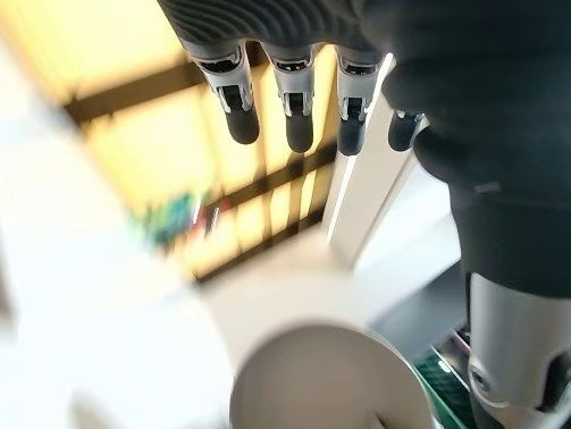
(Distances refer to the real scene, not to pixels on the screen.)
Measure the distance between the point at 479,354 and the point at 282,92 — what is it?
0.442 feet

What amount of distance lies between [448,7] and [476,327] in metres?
0.072

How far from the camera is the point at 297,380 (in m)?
0.370

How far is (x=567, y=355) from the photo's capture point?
0.237 feet

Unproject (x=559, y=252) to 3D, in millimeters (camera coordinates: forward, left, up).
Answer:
(60, -49, -7)

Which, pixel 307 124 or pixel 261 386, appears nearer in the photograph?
pixel 307 124

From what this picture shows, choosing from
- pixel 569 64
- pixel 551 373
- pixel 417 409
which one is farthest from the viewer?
pixel 417 409

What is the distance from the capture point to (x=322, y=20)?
8.1 cm

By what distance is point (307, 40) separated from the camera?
89mm

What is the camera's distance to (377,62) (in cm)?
13.4

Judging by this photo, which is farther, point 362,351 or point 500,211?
point 362,351

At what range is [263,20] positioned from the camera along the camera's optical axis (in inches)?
3.29

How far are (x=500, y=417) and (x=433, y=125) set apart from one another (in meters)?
0.098

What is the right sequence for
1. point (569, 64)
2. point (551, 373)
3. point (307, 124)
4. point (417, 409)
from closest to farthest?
point (569, 64)
point (551, 373)
point (307, 124)
point (417, 409)

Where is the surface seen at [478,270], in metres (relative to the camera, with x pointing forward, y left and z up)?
(0.073, -0.041, -0.012)

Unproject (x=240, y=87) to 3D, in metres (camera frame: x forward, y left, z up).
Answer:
(0.148, 0.018, 0.052)

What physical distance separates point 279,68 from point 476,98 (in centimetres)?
10.7

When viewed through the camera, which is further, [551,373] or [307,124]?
[307,124]

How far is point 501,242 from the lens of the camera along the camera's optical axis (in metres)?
0.065

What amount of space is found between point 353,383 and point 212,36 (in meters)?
0.369

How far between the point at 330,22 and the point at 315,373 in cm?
36.4

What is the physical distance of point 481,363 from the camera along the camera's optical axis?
3.47 inches

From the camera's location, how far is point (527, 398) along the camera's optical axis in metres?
0.084
